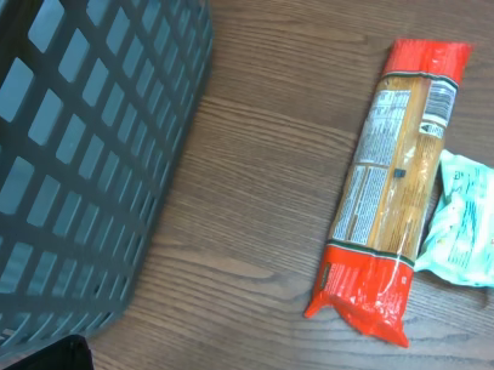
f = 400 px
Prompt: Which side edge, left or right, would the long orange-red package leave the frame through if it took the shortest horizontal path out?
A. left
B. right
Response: B

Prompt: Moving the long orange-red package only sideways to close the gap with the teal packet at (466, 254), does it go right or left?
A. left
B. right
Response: B

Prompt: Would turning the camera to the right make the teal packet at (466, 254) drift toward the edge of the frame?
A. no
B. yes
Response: A

